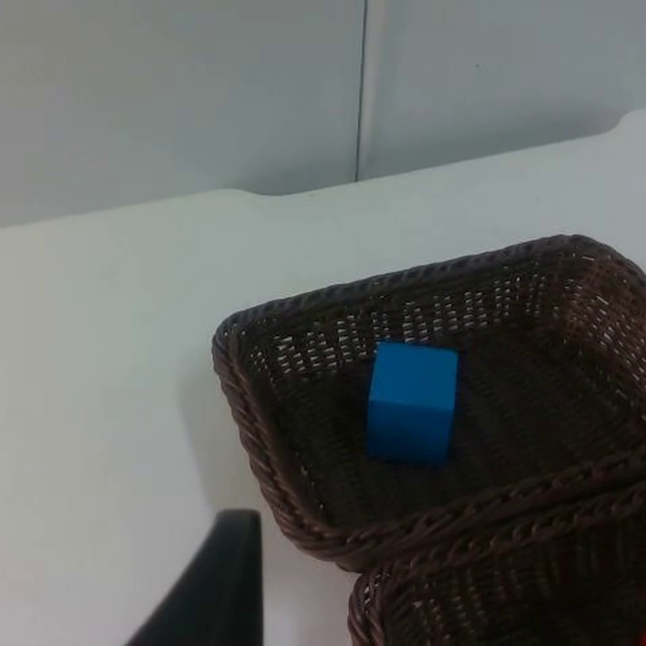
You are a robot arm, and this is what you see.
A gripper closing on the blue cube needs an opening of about 4.9cm.
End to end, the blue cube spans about 7.1cm.
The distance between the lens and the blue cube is 47.2cm.
